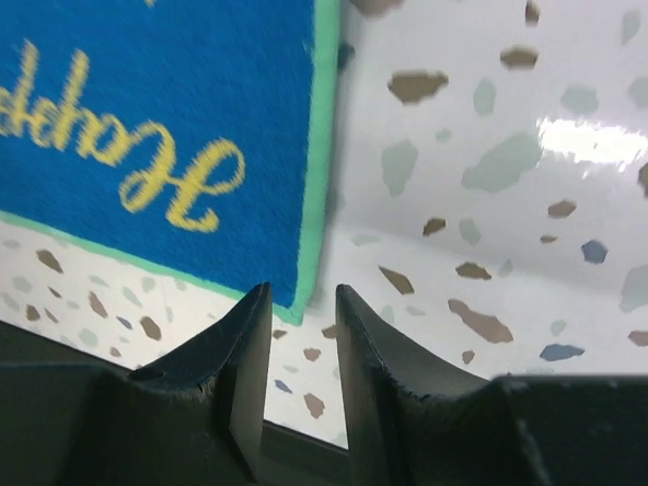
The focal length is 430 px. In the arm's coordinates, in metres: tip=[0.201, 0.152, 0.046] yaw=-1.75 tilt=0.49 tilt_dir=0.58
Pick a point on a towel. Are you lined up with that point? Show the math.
Towel: at (138, 115)
Going straight down, the gripper lands at: (339, 235)
Error right in the image ≈ -0.088 m
Error up in the image ≈ 0.046 m
Image right, in the arm's axes = (cos(yaw), sin(yaw)) = (cos(-1.75), sin(-1.75)) = (-0.178, -0.984)
Image up, in the arm's axes = (-sin(yaw), cos(yaw)) = (0.984, -0.178)
Move = error right * image right + error up * image up = -0.088 * (-0.178, -0.984) + 0.046 * (0.984, -0.178) = (0.061, 0.078) m
Goal = tip + move = (0.201, 0.152) + (0.061, 0.078) = (0.262, 0.230) m
Distance to move = sqrt(0.061^2 + 0.078^2) = 0.099 m
Lined up (within 0.02 m)? 0.099 >= 0.02, so no
